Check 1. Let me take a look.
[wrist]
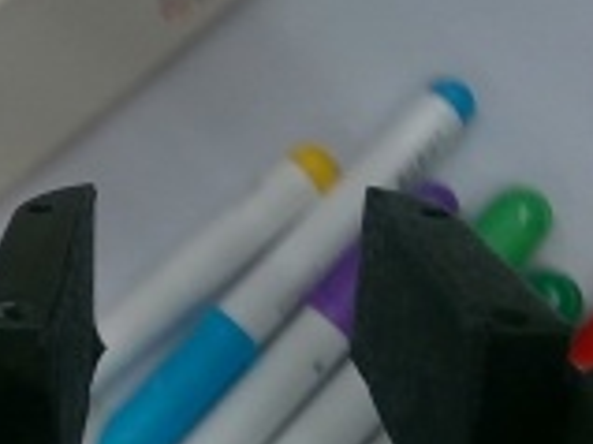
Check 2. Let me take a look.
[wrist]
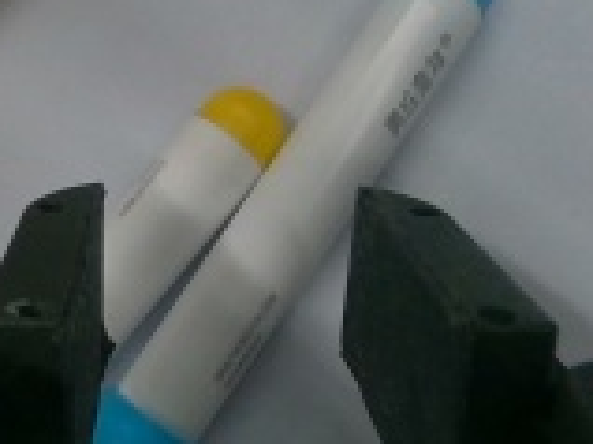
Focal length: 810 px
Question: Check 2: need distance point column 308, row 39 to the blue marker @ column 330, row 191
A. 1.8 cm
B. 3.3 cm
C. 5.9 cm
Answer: B

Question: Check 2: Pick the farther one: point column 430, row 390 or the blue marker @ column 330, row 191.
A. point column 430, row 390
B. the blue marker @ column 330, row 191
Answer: B

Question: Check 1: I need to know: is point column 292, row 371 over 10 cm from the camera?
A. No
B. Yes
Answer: B

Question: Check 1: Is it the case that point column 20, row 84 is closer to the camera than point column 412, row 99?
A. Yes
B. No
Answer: A

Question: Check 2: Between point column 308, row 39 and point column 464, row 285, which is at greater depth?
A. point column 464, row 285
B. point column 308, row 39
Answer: B

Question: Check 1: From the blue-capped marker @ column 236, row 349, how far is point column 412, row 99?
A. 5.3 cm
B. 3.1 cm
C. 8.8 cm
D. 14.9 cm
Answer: C

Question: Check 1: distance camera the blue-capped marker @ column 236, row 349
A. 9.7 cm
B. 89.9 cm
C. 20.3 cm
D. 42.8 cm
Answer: C

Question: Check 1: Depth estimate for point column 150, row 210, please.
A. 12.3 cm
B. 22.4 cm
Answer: B

